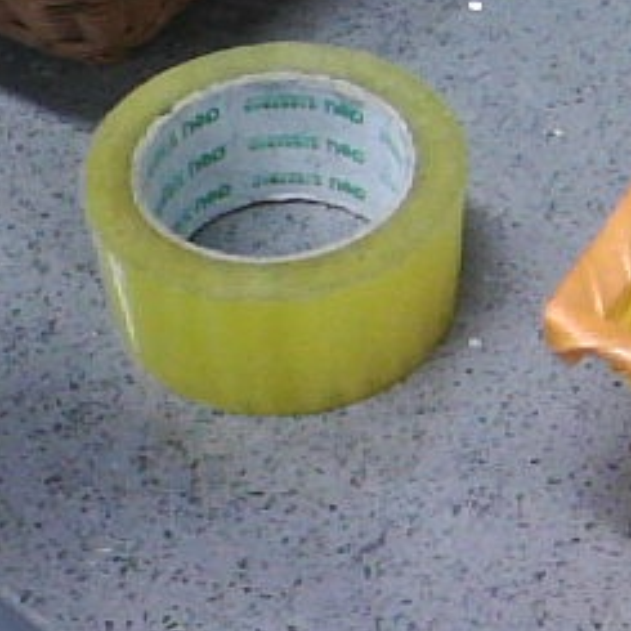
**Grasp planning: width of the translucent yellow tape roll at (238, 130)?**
102 mm.

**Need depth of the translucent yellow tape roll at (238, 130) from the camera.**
398 mm.

